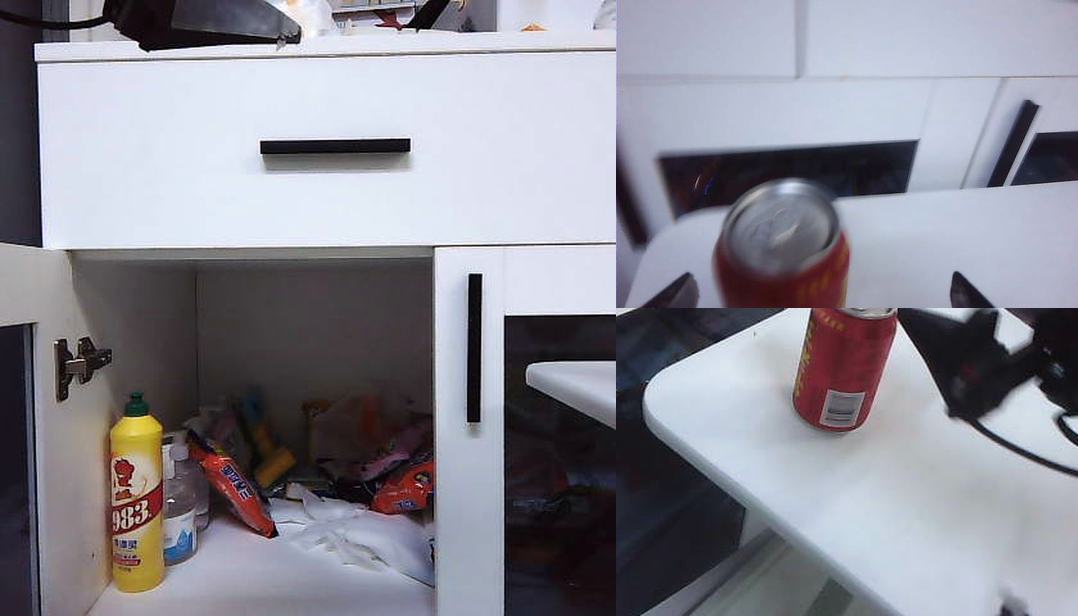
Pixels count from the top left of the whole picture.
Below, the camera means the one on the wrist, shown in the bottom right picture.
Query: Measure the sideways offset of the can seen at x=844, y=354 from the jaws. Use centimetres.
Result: right by 1.6 cm
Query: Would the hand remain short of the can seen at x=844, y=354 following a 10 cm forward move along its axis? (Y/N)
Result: Y
